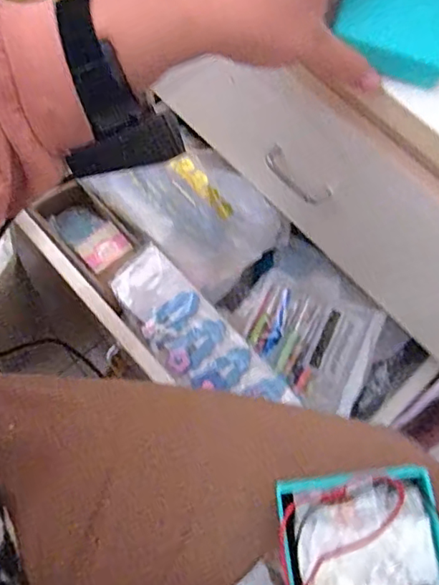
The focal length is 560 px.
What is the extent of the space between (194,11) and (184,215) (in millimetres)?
294

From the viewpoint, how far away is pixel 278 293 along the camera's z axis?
0.596 m

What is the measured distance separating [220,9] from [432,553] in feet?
0.976

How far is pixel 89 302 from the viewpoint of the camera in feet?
1.789

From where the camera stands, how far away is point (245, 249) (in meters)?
0.601

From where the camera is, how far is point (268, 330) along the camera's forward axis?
585 mm

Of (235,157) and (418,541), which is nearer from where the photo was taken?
(418,541)

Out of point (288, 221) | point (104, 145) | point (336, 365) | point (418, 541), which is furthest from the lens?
point (288, 221)

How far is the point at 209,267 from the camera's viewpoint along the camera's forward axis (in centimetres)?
59.7

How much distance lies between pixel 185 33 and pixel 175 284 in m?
0.312

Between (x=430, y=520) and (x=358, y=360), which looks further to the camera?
(x=358, y=360)

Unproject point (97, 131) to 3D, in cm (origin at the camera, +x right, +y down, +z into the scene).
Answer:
(-7.4, -9.8, 33.0)

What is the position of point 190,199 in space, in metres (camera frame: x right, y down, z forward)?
(-0.031, -0.100, 0.582)

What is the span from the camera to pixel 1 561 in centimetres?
28.9

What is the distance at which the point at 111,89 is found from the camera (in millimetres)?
311

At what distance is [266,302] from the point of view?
0.596 meters

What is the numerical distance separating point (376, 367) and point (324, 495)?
0.358m

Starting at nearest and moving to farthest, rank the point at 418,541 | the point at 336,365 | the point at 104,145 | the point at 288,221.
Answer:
the point at 418,541 < the point at 104,145 < the point at 336,365 < the point at 288,221

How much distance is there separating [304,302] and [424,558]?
0.339m

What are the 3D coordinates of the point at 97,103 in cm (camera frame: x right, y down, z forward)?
(-7.1, -11.0, 31.4)

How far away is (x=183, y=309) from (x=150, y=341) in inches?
1.89

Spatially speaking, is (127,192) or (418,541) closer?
(418,541)

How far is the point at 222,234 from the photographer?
0.594 metres
